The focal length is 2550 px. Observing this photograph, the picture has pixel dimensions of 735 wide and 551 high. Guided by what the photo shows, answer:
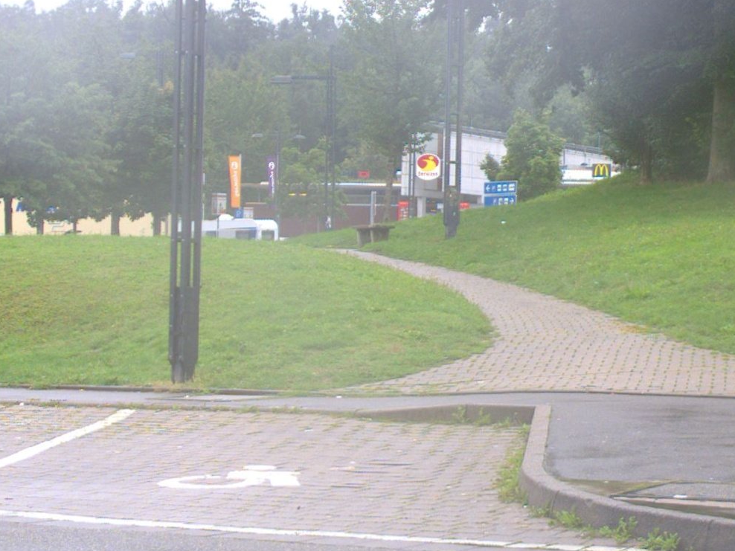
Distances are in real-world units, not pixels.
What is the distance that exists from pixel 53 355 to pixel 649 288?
25.5 ft

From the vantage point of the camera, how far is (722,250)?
3300 centimetres

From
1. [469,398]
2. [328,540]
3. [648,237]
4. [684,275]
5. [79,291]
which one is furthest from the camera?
[648,237]

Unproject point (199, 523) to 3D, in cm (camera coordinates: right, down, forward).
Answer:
(-92, 134, 1389)

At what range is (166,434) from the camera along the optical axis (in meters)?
18.9

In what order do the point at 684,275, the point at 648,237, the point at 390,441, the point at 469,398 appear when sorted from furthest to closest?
the point at 648,237, the point at 684,275, the point at 469,398, the point at 390,441

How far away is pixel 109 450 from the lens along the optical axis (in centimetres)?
1792

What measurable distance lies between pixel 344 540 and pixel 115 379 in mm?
11117

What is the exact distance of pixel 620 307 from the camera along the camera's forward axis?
3046 centimetres

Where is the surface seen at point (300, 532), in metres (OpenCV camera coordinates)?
(-0.35, 1.33, 13.33)

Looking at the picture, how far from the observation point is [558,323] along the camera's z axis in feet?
90.8

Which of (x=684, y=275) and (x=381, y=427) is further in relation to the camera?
(x=684, y=275)

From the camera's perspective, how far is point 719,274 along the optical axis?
30.7 metres

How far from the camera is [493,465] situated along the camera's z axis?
54.1 feet

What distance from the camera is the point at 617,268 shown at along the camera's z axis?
34575 mm

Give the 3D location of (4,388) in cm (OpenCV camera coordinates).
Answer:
(-334, 104, 2353)

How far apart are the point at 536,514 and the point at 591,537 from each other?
106cm

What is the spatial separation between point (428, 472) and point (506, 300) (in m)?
15.6

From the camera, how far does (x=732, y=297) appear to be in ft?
93.9

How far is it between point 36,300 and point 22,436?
952 centimetres

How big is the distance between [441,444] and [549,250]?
21930mm

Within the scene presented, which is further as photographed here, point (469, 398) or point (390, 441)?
point (469, 398)
